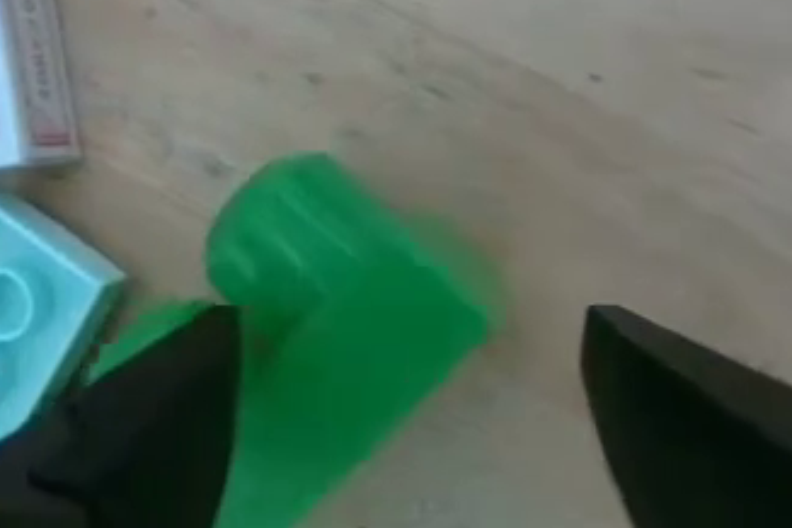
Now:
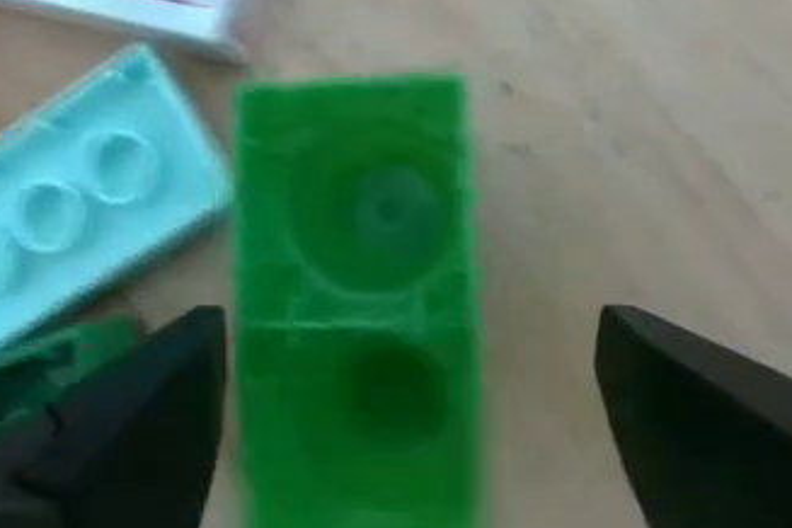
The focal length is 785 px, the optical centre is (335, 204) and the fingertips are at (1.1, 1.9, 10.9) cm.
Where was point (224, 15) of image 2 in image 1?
[21, 134]
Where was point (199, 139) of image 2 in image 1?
[55, 249]
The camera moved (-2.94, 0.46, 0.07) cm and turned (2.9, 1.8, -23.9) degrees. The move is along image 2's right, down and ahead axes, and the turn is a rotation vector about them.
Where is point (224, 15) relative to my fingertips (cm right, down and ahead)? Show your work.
In image 1: (21, 134)
Lens distortion: small
With the camera's turn undone = (21, 134) rotated by (-2.9, -1.8, 23.9) degrees = (43, 45)
Disparity in x = 43 - 224 = -181 px
Pixels from centre = 43 - 335 = -292 px
Depth = (focal length * move right - pixels from centre * move ahead) / disparity = (785 * (-2.94) - (-292) * 0.07) / (-181) = (-2307.9 - (-20.44)) / (-181) = -2287.46 / (-181) = 12.6 cm
Right of the camera = (x - centre x) * depth / focal length = (224 - 335) * 12.6 / 785 = -1.8 cm
Down from the camera = (y - centre y) * depth / focal length = (15 - 204) * 12.6 / 785 = -3.0 cm
Offset = (right, down, depth) - fingertips = (-1.8, -3.0, 12.6) - (1.1, 1.9, 10.9) = (-2.9, -4.9, 1.7) cm
Would closing now pinch that exact spot? no
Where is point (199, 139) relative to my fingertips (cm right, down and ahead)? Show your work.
In image 1: (55, 249)
Lens distortion: small
With the camera's turn undone = (55, 249) rotated by (-2.9, -1.8, 23.9) degrees = (25, 165)
Disparity in x = 25 - 199 = -174 px
Pixels from centre = 25 - 335 = -310 px
Depth = (focal length * move right - pixels from centre * move ahead) / disparity = (785 * (-2.94) - (-310) * 0.07) / (-174) = (-2307.9 - (-21.7)) / (-174) = -2286.2 / (-174) = 13.1 cm
Right of the camera = (x - centre x) * depth / focal length = (199 - 335) * 13.1 / 785 = -2.3 cm
Down from the camera = (y - centre y) * depth / focal length = (139 - 204) * 13.1 / 785 = -1.1 cm
Offset = (right, down, depth) - fingertips = (-2.3, -1.1, 13.1) - (1.1, 1.9, 10.9) = (-3.4, -3.0, 2.2) cm
Would closing now pinch that exact spot? no
